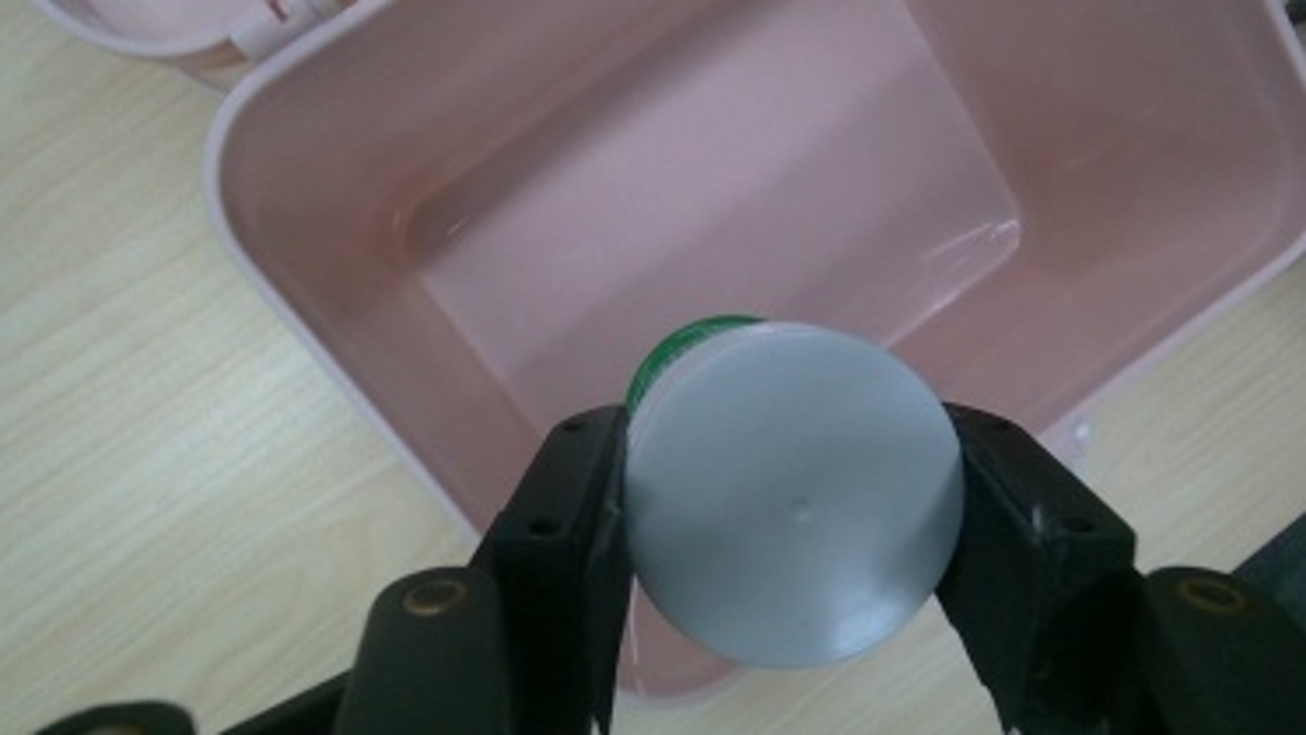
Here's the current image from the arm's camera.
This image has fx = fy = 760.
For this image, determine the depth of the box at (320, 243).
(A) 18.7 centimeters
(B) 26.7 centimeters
A

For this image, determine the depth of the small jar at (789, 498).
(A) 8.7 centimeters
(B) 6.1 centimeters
A

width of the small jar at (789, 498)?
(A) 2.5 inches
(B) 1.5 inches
B

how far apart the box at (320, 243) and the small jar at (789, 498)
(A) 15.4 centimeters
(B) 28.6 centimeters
A

